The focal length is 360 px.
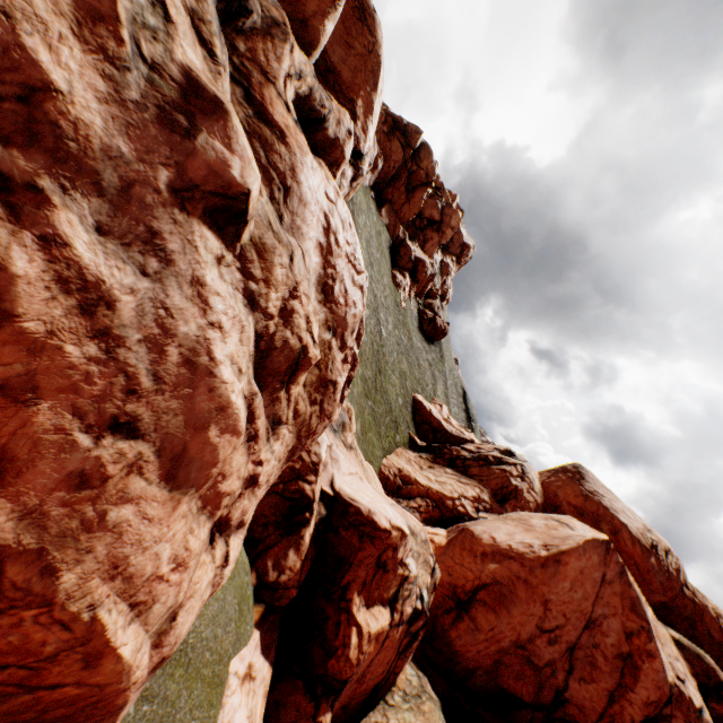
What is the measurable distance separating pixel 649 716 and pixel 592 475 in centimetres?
1880

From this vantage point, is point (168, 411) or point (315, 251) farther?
point (315, 251)

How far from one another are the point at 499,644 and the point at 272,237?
2415 centimetres

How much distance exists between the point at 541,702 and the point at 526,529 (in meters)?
9.67

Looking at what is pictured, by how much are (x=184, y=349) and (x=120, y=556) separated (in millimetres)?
1863

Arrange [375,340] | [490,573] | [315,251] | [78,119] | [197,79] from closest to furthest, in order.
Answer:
[78,119]
[197,79]
[315,251]
[490,573]
[375,340]

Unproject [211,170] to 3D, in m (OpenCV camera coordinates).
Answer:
(-1.26, -1.61, 3.04)

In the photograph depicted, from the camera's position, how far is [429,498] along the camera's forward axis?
3112 cm

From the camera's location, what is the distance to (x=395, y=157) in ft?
165

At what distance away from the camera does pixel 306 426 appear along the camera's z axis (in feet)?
19.0

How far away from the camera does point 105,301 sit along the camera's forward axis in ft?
8.53

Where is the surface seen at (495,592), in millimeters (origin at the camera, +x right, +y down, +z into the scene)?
(7100, 12252, 19172)

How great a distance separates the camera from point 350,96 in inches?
305

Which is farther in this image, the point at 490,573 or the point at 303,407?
the point at 490,573

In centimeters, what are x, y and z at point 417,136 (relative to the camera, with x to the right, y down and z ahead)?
(818, -3296, 5288)

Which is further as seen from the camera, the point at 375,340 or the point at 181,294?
the point at 375,340

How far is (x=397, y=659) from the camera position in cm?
1373

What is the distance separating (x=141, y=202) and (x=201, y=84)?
115 cm

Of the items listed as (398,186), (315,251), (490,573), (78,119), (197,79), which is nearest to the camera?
(78,119)

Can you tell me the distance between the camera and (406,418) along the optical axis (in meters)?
43.0

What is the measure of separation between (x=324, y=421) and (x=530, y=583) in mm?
19975

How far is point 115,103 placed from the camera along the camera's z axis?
8.13 feet

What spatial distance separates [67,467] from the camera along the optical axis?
106 inches
